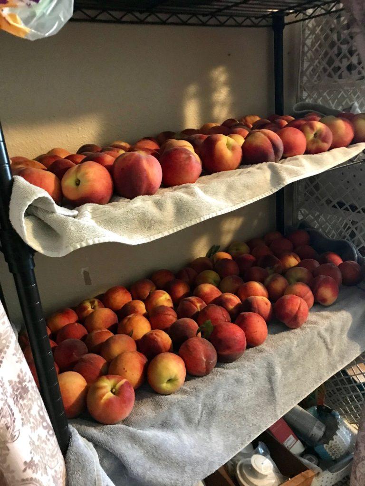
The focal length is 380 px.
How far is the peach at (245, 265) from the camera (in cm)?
119.4
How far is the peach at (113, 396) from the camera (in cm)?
72.1
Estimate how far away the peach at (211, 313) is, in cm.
92.7
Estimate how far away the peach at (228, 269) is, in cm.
115.1
